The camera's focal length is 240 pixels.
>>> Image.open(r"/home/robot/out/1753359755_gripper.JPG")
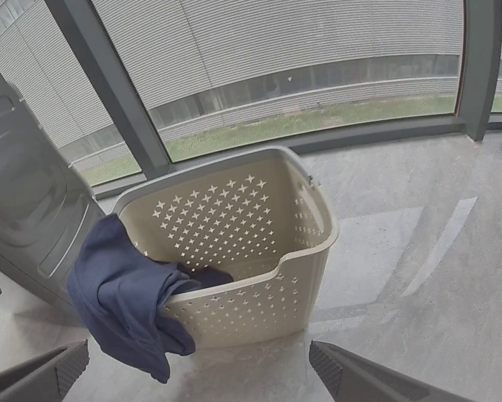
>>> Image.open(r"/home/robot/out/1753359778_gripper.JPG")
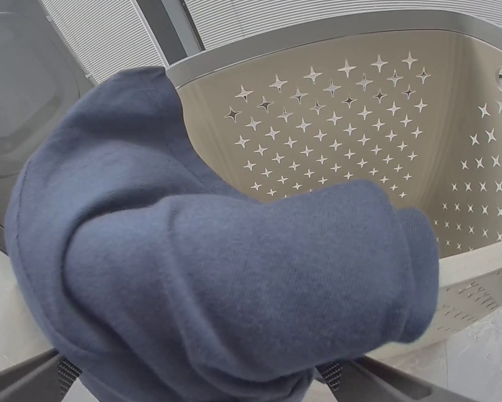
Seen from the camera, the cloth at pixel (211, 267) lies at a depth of 2.0 inches.
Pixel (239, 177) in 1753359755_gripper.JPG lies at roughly 19.1 inches from the camera.
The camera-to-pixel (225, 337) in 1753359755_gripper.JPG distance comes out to 17.8 inches.
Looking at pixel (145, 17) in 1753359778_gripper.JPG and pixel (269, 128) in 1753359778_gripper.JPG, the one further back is pixel (145, 17) in 1753359778_gripper.JPG.
